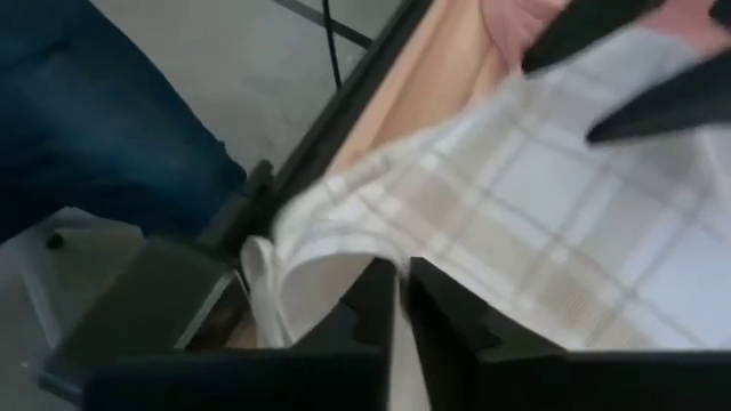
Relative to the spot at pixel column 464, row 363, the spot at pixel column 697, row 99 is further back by 3.1 cm.
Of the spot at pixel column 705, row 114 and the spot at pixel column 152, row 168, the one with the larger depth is the spot at pixel column 152, row 168.
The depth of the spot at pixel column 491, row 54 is 26.1 cm.
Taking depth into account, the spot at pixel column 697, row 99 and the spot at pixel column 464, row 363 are 9.2 cm apart.
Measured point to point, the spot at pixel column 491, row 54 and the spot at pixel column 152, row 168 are 37.5 cm apart.
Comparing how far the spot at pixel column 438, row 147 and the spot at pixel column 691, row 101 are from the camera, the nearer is the spot at pixel column 691, row 101.
